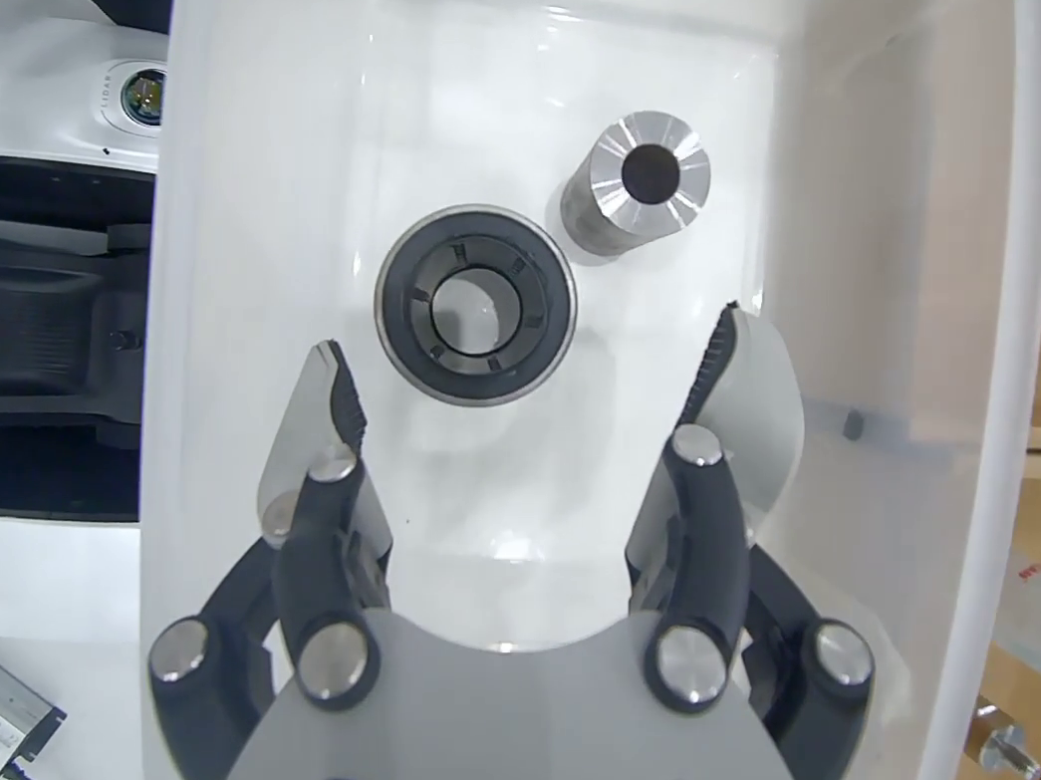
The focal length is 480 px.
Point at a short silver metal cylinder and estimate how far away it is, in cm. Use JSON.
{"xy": [635, 183], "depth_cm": 14.3}
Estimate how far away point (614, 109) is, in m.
0.190
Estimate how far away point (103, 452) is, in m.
0.475
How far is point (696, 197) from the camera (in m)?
0.143
